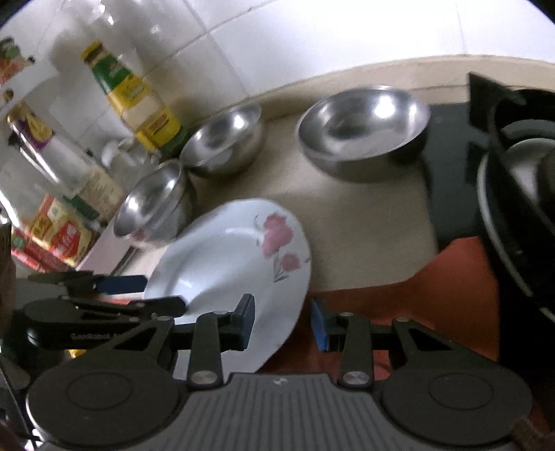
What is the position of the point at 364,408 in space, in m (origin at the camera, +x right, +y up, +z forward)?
(0.018, -0.036, 0.044)

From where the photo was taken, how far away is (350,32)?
23.2 centimetres

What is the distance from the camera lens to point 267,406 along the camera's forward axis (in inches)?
1.85

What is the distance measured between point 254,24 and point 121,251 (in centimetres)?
34.6

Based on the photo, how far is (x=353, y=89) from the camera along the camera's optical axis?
0.698ft

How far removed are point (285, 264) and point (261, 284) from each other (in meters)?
0.02

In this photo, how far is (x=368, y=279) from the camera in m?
0.17

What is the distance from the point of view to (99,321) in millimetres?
118

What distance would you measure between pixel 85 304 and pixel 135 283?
0.331ft

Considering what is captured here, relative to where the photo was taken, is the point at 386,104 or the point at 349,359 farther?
the point at 386,104

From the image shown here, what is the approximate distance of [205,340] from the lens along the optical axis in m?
0.07

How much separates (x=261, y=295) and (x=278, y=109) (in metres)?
0.28

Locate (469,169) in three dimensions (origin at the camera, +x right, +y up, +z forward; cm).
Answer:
(16.2, 5.9, 16.8)

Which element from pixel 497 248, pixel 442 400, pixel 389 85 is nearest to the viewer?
pixel 442 400

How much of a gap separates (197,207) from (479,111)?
322 millimetres

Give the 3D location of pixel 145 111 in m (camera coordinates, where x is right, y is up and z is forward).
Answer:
(-0.191, 0.185, 0.305)

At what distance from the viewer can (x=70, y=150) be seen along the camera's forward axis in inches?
9.02

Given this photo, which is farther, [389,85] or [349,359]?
[389,85]

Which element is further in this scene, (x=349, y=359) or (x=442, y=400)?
(x=349, y=359)

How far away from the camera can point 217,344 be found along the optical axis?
0.07 meters

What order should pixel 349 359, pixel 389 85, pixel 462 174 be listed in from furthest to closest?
1. pixel 389 85
2. pixel 462 174
3. pixel 349 359

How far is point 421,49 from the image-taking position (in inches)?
8.66

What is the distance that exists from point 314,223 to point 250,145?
12.3cm
